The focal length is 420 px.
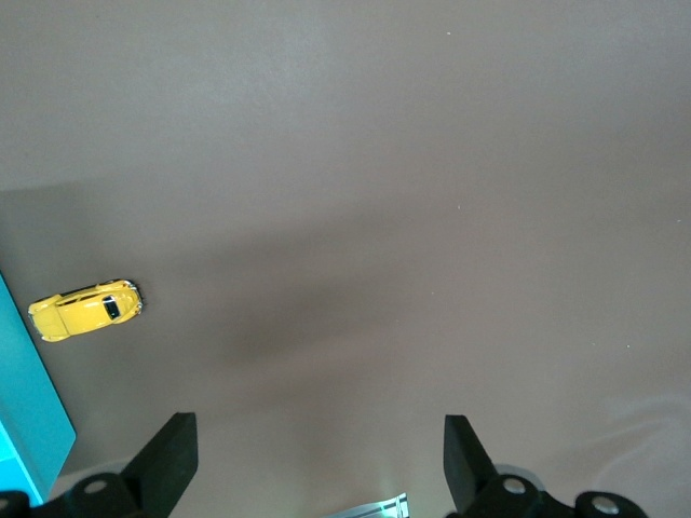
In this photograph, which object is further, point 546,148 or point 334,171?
point 546,148

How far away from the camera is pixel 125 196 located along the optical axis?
44.4 centimetres

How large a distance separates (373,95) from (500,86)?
156 mm

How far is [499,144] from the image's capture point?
51.0 cm

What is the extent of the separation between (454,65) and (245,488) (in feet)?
1.98

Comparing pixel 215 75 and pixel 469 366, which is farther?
pixel 469 366

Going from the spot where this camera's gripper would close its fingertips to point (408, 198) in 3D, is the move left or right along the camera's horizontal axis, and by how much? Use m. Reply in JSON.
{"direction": "right", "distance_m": 0.082}

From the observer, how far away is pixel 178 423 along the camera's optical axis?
0.14 metres

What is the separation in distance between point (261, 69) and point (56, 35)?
0.19 m

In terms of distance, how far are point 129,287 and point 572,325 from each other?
590 mm

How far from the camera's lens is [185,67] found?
422 millimetres

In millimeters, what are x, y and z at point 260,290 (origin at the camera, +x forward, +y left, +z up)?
(500, 105, -32)

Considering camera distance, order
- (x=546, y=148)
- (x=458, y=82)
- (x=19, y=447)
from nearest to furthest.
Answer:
1. (x=19, y=447)
2. (x=458, y=82)
3. (x=546, y=148)

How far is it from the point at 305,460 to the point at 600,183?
54.8 cm

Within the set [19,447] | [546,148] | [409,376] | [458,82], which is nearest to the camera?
[19,447]

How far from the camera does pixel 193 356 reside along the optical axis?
0.51 m

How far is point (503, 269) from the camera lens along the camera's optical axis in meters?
0.56

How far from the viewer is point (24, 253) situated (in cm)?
43.9

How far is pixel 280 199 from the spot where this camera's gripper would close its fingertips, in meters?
0.35

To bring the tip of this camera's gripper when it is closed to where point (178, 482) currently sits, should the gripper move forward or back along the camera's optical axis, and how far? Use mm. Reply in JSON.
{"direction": "back", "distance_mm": 29}

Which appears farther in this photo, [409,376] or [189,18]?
[409,376]

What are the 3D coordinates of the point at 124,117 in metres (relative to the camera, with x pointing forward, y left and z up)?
(0.423, 0.228, 0.150)

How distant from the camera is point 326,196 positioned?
48.5 cm

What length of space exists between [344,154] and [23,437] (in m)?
0.43

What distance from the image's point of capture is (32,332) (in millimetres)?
462

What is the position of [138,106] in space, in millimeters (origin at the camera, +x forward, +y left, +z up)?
(423, 214, 161)

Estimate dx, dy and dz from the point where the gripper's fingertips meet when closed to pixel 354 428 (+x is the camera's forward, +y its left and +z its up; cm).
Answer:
(41.5, -1.8, -16.7)
